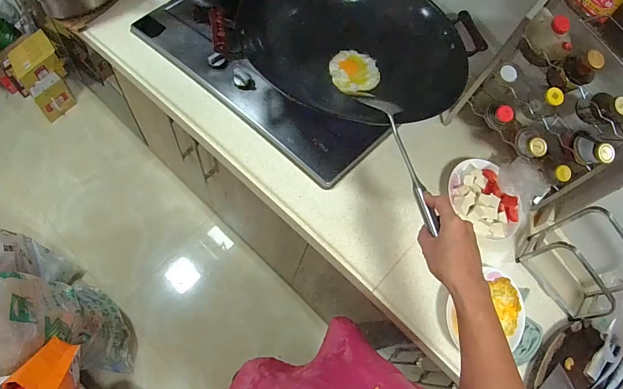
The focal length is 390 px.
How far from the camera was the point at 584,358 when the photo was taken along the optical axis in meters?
0.655

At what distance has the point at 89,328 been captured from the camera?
1.033 m

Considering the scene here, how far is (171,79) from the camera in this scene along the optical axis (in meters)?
0.857

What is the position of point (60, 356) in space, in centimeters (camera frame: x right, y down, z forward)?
(-69.6, 41.3, 82.0)

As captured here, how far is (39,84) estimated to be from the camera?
56.65 inches

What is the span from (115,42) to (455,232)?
954 millimetres

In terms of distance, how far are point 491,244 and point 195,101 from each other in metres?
0.720

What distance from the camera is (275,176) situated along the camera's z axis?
76.9cm

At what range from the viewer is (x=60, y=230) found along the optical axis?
56.66 inches

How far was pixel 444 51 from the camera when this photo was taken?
0.768 metres

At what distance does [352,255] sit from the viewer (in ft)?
2.368

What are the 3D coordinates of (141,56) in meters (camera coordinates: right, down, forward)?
(-0.425, -0.372, 0.879)

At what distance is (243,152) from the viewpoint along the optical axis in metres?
0.790

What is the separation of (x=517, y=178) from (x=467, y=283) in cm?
45.4

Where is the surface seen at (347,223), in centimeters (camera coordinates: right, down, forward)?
(6.9, 5.6, 74.2)
